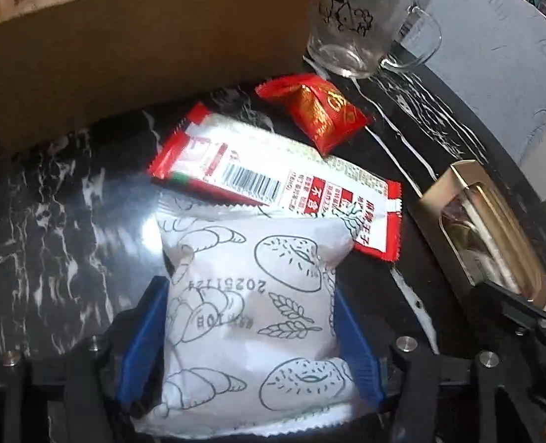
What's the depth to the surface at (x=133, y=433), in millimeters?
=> about 89 millimeters
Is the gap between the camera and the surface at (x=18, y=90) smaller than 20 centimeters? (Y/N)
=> Y
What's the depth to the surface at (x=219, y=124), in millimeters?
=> about 170 millimeters
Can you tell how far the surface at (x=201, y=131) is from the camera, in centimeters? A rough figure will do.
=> about 16 centimeters
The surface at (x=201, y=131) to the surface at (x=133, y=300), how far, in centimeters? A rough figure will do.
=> about 10 centimeters
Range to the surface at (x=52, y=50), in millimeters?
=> about 103 millimeters
